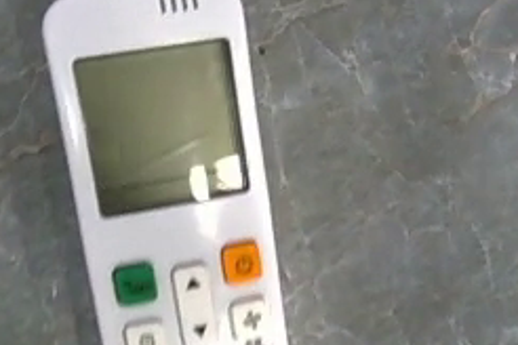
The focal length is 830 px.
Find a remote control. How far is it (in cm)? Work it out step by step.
Location: (182, 259)
Endpoints: (92, 281), (274, 248)
Span in the image = √((274 − 92)² + (281 − 248)²) = 185 px
Actual span ≈ 4.5 cm
Distance from the camera = focal length × actual span ÷ span in the image = 830 × 4.5 ÷ 185 = 20.2 cm
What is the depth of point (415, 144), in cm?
23.3
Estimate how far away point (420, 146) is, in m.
0.23
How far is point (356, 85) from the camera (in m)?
0.22
